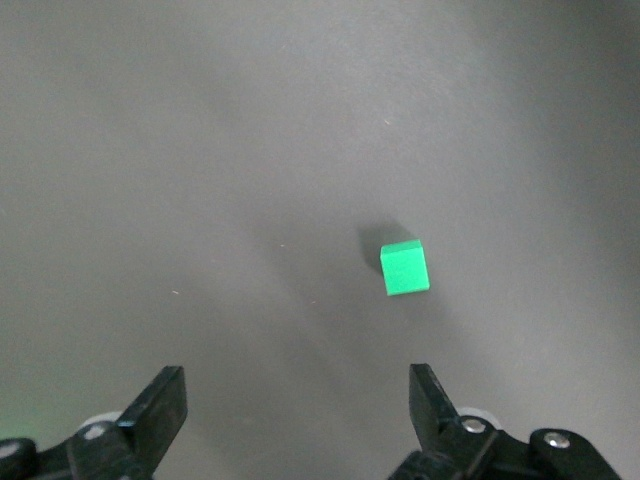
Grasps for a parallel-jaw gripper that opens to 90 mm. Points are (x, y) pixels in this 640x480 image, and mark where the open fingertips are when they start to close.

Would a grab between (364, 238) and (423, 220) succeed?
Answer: No

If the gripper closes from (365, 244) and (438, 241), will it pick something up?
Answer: Yes

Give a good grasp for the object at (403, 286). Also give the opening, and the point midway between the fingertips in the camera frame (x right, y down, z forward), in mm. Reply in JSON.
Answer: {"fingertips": [[371, 269], [435, 257]], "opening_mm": 57, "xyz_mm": [72, 17, 346]}

